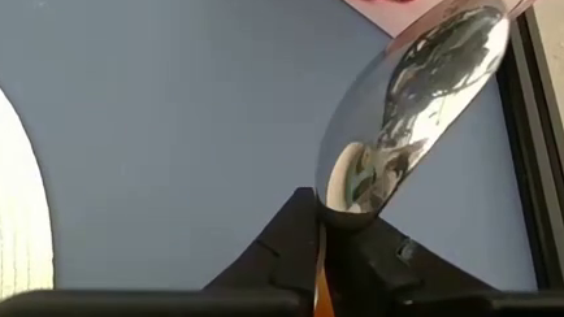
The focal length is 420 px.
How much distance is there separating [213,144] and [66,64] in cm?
9.4

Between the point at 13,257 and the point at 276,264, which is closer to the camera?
the point at 276,264

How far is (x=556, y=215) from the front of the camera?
0.679 feet

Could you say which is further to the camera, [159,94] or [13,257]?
[159,94]

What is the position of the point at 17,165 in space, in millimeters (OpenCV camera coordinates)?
(-131, 3, 202)

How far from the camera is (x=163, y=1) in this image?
23.9 cm

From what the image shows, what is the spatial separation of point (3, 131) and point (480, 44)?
222 millimetres

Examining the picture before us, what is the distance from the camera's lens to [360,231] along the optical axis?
7.8cm

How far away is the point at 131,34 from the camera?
0.23m

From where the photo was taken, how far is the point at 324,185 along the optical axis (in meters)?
0.08

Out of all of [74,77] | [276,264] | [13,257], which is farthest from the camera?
[74,77]

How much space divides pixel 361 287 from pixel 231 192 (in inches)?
5.74

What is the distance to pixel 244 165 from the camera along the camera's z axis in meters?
0.22

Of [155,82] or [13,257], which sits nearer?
[13,257]

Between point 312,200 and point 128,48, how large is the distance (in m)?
0.18

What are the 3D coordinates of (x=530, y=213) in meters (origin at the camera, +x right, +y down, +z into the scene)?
(0.130, 0.029, 0.220)

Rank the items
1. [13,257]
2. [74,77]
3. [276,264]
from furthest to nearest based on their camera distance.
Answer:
[74,77] → [13,257] → [276,264]

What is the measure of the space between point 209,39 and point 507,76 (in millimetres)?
176

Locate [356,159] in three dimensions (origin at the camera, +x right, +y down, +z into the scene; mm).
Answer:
(14, 0, 78)

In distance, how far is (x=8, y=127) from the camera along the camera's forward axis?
0.679ft

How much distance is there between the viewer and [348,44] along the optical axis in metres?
0.24

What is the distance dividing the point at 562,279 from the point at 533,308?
20.6 centimetres

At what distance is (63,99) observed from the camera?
0.22 m
